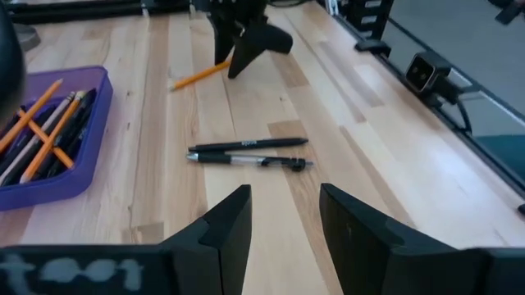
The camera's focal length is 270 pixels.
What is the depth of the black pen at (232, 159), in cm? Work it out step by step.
Real size ≈ 14.5 cm
Opposite edges: (187, 157), (311, 165)
Apparent size = √((311 − 187)² + (165 − 157)²) = 124 px
Distance = focal length × real size / apparent size = 270 × 14.5 / 124 = 31.6 cm
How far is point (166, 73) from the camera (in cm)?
44.4
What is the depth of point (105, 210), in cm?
26.8
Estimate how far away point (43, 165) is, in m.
0.286
